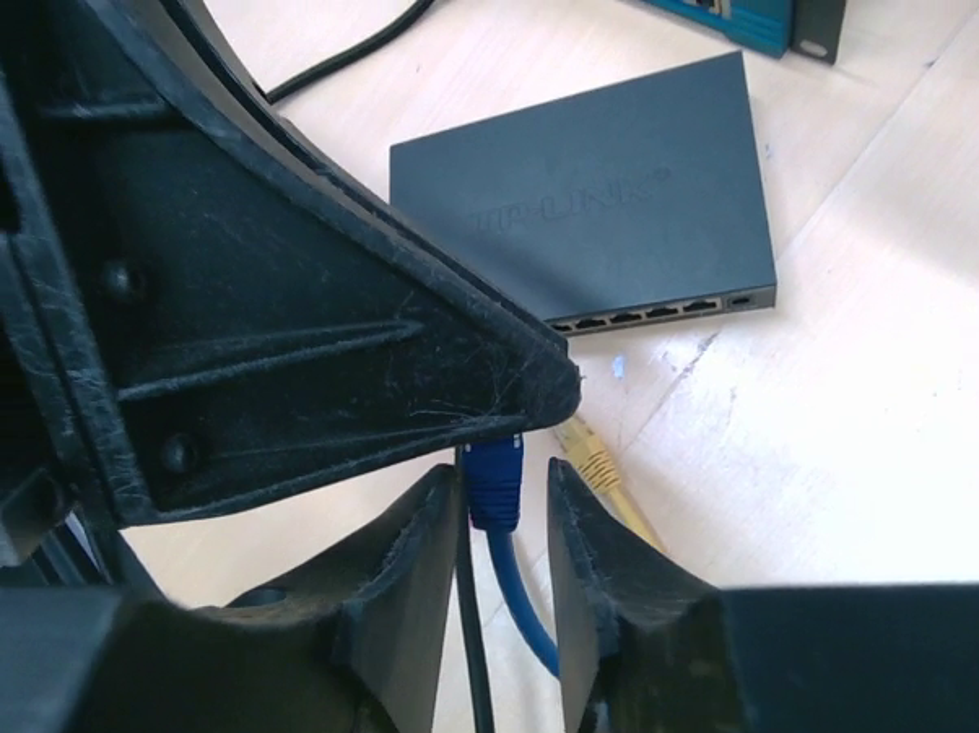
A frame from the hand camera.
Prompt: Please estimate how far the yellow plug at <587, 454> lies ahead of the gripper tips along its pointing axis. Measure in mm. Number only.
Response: 62

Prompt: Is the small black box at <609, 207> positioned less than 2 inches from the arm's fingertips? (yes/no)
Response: No

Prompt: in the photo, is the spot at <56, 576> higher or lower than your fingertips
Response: Lower

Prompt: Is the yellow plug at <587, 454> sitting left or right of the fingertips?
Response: right

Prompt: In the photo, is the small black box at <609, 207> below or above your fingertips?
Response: Above

